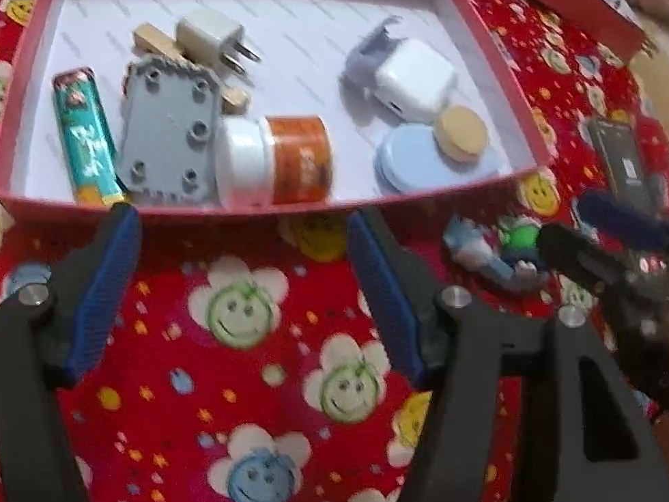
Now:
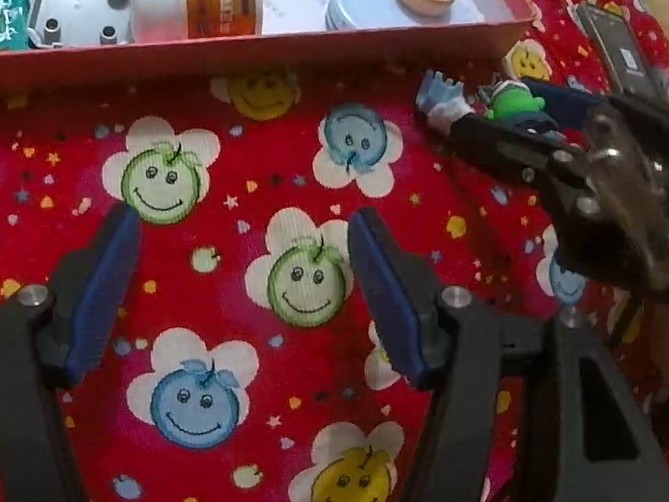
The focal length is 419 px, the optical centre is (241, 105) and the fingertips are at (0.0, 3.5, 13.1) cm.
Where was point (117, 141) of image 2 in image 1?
[201, 277]
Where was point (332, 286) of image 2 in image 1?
[369, 393]
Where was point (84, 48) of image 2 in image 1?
[178, 208]
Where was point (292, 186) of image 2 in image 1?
[344, 317]
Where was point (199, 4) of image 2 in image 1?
[284, 177]
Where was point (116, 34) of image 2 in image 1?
[197, 178]
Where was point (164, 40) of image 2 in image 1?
[252, 206]
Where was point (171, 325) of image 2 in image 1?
[245, 424]
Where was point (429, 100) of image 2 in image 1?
[457, 242]
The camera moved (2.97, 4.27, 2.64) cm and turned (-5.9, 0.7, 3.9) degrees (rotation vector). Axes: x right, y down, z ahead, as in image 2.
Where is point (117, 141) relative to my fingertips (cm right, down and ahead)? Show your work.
Same point in image 1: (201, 277)
Lens distortion: small
Corrected for the turn = (201, 277) rotated by (5.9, -0.7, -3.9) degrees = (207, 231)
Shift in x = 207 − 117 = 90 px
Pixels from centre = 207 − 241 = -34 px
Depth = (focal length × move right − pixels from centre × move ahead) / shift = (419 × 2.97 − (-34) × 2.64) / 90 = (1244.43 − (-89.76)) / 90 = 1334.19 / 90 = 14.8 cm
Right of the camera = (x − centre x) × depth / focal length = (117 − 241) × 14.8 / 419 = -4.4 cm
Down from the camera = (y − centre y) × depth / focal length = (141 − 105) × 14.8 / 419 = 1.3 cm
From the fingertips = (right, down, depth) − fingertips = (-4.4, 1.3, 14.8) − (0.0, 3.5, 13.1) = (-4.4, -2.2, 1.7) cm
Between the fingers? no
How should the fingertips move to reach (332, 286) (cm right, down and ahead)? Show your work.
Same point in image 1: (369, 393)
Lens distortion: too large to triangulate
Estimated depth ≈ 12.5 cm
Right of the camera ≈ 3.0 cm
Down from the camera ≈ 5.9 cm
From the fingertips = (right, down, depth) − fingertips = (3.0, 5.9, 12.5) − (0.0, 3.5, 13.1) = (3.0, 2.4, -0.6) cm
Between the fingers? no
